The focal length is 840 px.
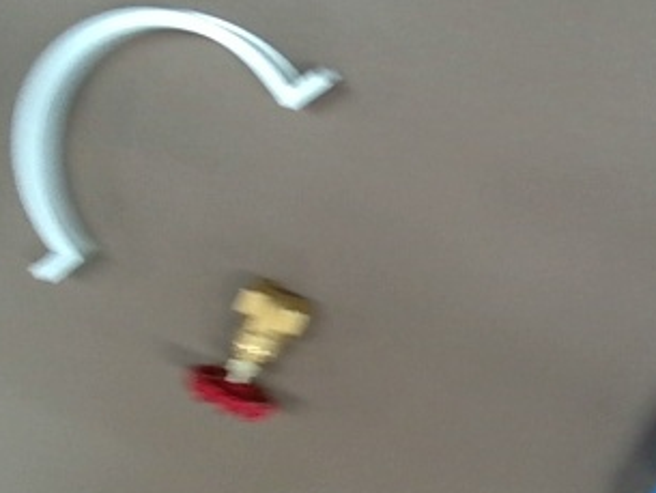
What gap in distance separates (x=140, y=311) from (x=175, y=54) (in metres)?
0.150

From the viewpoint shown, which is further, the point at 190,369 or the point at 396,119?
the point at 190,369

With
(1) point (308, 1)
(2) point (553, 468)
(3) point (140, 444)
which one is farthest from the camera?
(3) point (140, 444)

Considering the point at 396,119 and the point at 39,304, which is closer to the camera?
the point at 396,119

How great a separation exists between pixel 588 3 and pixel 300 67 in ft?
0.509

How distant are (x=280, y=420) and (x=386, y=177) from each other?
0.165 m

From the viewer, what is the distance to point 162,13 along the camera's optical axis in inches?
17.76

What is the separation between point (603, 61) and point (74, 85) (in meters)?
0.285

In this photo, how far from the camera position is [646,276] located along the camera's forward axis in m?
0.454

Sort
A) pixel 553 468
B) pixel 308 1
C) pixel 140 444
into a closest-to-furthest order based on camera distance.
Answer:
pixel 308 1
pixel 553 468
pixel 140 444

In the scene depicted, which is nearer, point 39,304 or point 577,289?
point 577,289

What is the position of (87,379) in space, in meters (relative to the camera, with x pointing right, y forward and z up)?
(-0.145, 0.531, -0.082)

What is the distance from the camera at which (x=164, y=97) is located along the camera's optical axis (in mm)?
476

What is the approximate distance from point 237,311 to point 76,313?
0.098 metres

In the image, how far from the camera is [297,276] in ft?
1.605

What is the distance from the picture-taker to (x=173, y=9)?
463 mm

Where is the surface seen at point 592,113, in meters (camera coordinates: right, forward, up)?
(0.142, 0.437, 0.072)

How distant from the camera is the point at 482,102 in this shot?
44.6 cm

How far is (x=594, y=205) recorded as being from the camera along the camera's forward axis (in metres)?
0.449

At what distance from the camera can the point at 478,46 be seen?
43.9 centimetres

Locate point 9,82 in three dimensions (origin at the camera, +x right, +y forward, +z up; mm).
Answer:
(-171, 490, 88)

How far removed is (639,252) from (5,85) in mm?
362

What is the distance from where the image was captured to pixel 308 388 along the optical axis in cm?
50.7
